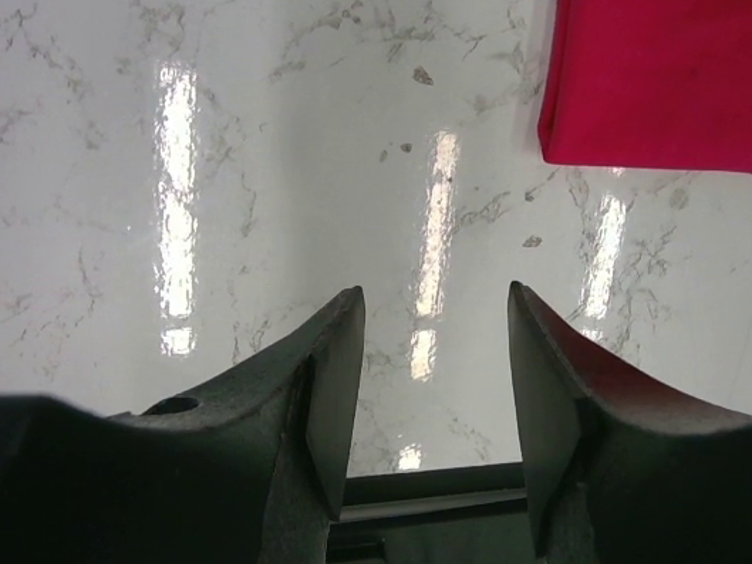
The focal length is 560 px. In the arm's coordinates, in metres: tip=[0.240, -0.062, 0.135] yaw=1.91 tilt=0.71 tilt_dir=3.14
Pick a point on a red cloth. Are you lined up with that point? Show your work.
Red cloth: at (721, 40)
Going straight down, the gripper lands at: (363, 214)
Gap right in the image ≈ 0.183 m
Gap up in the image ≈ 0.083 m
Image right, in the arm's axes = (cos(yaw), sin(yaw)) = (cos(1.91), sin(1.91)) = (-0.333, 0.943)
Image up, in the arm's axes = (-sin(yaw), cos(yaw)) = (-0.943, -0.333)
Move = gap right × image right + gap up × image up = 0.183 × (-0.333, 0.943) + 0.083 × (-0.943, -0.333) = (-0.139, 0.145) m
Goal = tip + move = (0.240, -0.062) + (-0.139, 0.145) = (0.101, 0.083) m
Length of the move = √((-0.139)² + 0.145²) = 0.201 m
Lined up (within 0.02 m)? 0.201 ≥ 0.02, so no
